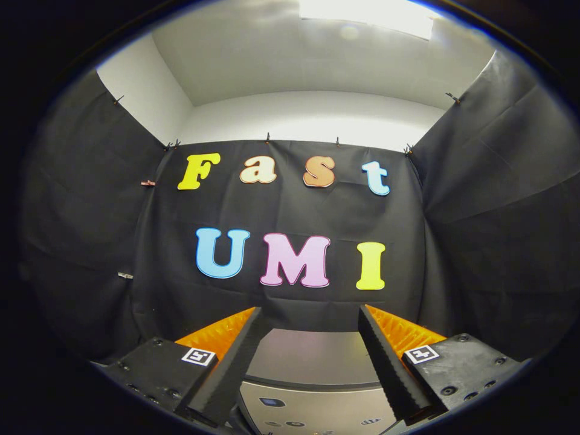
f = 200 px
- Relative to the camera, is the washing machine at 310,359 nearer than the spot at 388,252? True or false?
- true
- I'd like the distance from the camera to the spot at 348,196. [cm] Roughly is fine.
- around 115 centimetres
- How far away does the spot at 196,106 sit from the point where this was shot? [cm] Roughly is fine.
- around 182 centimetres
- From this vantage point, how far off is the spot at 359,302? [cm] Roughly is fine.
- around 91 centimetres
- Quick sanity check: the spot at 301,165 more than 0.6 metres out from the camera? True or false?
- true
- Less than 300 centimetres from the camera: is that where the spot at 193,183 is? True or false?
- true
